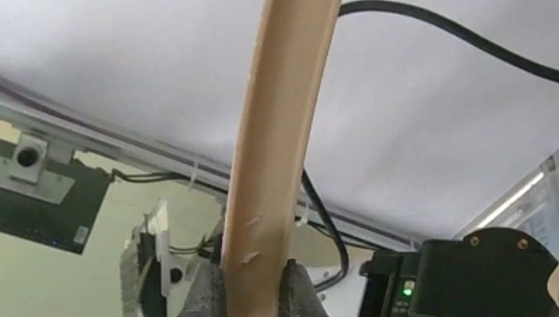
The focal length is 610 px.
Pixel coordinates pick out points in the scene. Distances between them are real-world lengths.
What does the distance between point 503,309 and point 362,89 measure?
452 mm

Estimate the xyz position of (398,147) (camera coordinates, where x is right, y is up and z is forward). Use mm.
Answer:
(143, 12, 746)

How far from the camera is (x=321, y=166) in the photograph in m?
0.782

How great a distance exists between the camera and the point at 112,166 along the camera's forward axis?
2.627 ft

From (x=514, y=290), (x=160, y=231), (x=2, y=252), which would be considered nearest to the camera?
(x=514, y=290)

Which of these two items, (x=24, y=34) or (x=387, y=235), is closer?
(x=24, y=34)

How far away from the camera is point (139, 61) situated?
0.689 m

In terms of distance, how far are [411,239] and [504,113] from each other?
247mm

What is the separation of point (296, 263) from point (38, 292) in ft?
4.886

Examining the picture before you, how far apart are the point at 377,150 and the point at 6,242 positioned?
38.16 inches

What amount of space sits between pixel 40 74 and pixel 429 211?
52.4cm

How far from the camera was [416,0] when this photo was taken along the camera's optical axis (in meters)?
0.607

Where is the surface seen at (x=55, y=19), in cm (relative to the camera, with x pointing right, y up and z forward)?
(-24.0, 14.8, 65.8)

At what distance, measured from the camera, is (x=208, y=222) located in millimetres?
846

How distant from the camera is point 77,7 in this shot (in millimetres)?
646

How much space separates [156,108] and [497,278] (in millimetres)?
539

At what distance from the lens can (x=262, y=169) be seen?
0.416 feet

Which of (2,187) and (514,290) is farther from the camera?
(2,187)

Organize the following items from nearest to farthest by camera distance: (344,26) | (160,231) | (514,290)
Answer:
(514,290) → (344,26) → (160,231)

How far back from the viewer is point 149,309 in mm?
744

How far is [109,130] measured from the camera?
76.1 centimetres

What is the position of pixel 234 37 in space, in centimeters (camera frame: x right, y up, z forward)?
(-4.8, 12.6, 65.4)

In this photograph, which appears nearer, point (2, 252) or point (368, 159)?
point (368, 159)
